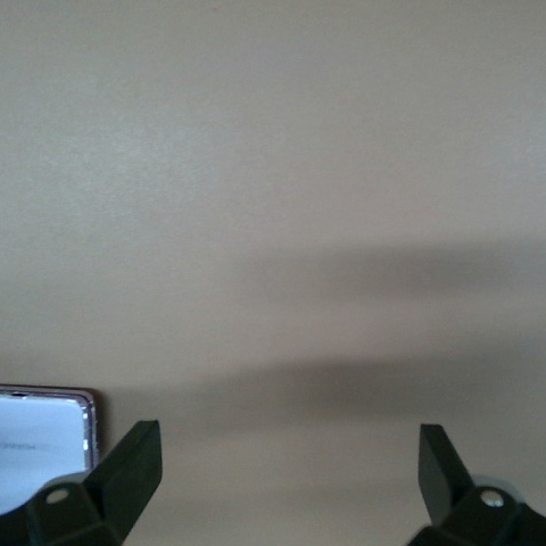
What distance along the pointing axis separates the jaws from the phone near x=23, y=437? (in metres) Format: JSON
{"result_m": 0.080}
